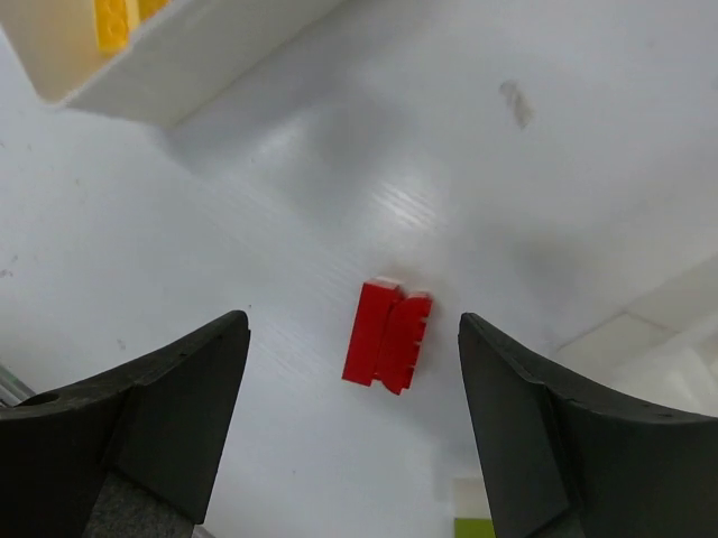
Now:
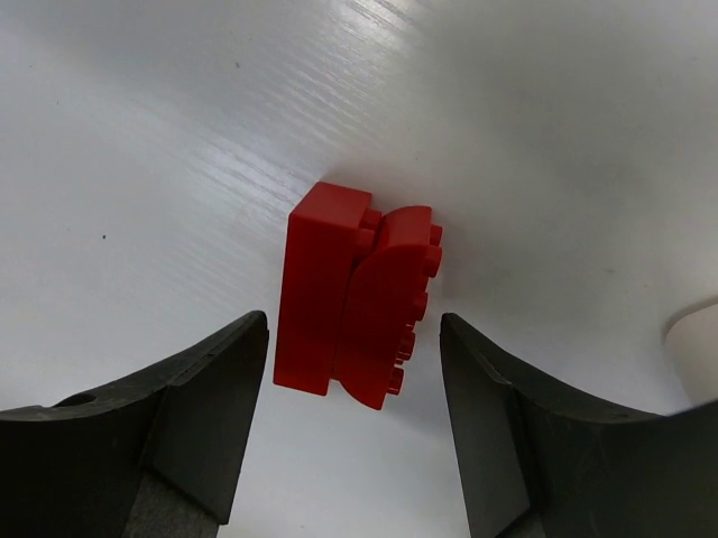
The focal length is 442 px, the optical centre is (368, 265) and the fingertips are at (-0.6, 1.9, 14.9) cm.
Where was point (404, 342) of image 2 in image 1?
[413, 354]
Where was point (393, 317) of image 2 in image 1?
[408, 338]
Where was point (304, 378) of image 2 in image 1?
[359, 375]
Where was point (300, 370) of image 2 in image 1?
[357, 371]
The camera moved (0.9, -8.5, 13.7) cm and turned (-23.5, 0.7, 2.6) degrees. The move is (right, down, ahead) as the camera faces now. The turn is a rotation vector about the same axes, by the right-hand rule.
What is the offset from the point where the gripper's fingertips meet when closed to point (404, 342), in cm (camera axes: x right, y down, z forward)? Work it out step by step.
Match in image 1: (413, 354)
Lens distortion: small
With the camera's turn undone = (413, 354) rotated by (23.5, -0.7, -2.6) degrees = (407, 168)
Parallax in y = 168 - 342 = -174 px
Pixels from centre = 168 - 265 = -97 px
Depth = (focal length * move down - pixels from centre * move ahead) / parallax = (442 * (-8.5) - (-97) * 13.7) / (-174) = (-3757 - (-1328.9)) / (-174) = -2428.1 / (-174) = 14.0 cm
Right of the camera = (x - centre x) * depth / focal length = (404 - 368) * 14.0 / 442 = 1.1 cm
Down from the camera = (y - centre y) * depth / focal length = (342 - 265) * 14.0 / 442 = 2.4 cm
Offset = (right, down, depth) - fingertips = (1.1, 2.4, 14.0) - (-0.6, 1.9, 14.9) = (1.7, 0.5, -0.9) cm
If I closed now, would that point be between the fingertips? yes
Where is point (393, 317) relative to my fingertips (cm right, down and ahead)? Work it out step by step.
Match in image 1: (408, 338)
Lens distortion: small
With the camera's turn undone = (408, 338) rotated by (23.5, -0.7, -2.6) degrees = (402, 152)
Parallax in y = 152 - 317 = -165 px
Pixels from centre = 152 - 265 = -113 px
Depth = (focal length * move down - pixels from centre * move ahead) / parallax = (442 * (-8.5) - (-113) * 13.7) / (-165) = (-3757 - (-1548.1)) / (-165) = -2208.9 / (-165) = 13.4 cm
Right of the camera = (x - centre x) * depth / focal length = (393 - 368) * 13.4 / 442 = 0.8 cm
Down from the camera = (y - centre y) * depth / focal length = (317 - 265) * 13.4 / 442 = 1.6 cm
Offset = (right, down, depth) - fingertips = (0.8, 1.6, 13.4) - (-0.6, 1.9, 14.9) = (1.4, -0.3, -1.5) cm
If I closed now, would that point be between the fingertips? maybe
